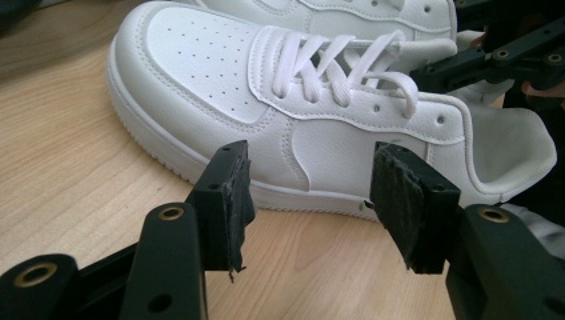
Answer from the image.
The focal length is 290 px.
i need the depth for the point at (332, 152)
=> 16.2 centimeters
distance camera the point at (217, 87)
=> 15.0 centimeters
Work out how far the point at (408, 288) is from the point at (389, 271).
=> 1.9 centimeters
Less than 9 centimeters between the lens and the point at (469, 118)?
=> nope
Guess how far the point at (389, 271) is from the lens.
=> 20.9 centimeters
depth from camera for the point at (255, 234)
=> 18.0 centimeters
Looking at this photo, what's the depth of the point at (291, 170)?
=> 16.4 centimeters
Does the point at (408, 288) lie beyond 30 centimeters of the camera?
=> nope
